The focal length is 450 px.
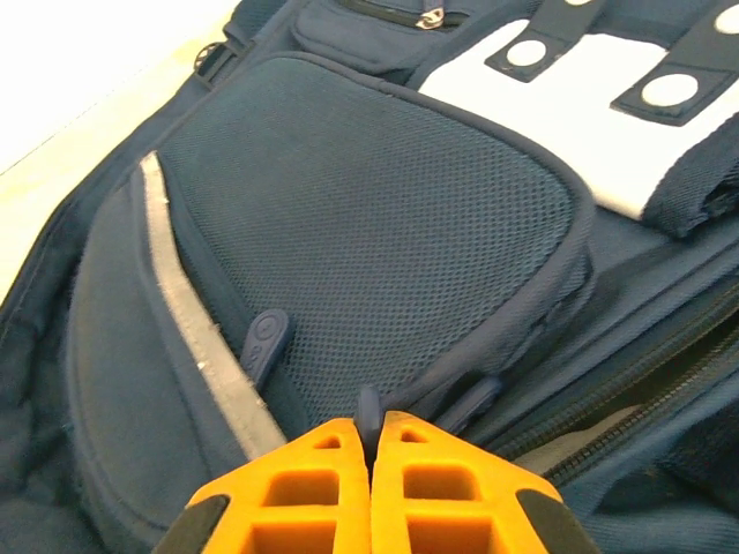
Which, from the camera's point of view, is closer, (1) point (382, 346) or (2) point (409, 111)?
(1) point (382, 346)

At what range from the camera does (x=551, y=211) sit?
122mm

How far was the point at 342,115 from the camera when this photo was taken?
178mm

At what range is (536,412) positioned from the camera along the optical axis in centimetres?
13.2

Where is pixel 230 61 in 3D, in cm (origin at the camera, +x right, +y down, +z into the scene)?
(-8.6, -13.6, 28.7)

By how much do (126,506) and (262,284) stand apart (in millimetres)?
84

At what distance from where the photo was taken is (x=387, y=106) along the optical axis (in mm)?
171

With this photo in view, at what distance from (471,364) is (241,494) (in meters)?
0.07

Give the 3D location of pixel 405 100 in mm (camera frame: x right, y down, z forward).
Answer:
(16, -66, 170)

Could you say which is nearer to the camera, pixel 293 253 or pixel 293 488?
pixel 293 488

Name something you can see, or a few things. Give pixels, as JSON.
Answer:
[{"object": "mesh pocket", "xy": [371, 219]}]

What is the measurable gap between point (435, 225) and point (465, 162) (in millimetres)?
24

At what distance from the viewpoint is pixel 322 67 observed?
0.664 ft

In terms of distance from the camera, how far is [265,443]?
0.12m

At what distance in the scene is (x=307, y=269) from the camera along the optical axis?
0.480ft

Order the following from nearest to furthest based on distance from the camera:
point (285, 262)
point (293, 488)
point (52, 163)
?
1. point (293, 488)
2. point (285, 262)
3. point (52, 163)

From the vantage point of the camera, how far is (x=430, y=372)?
0.371 ft
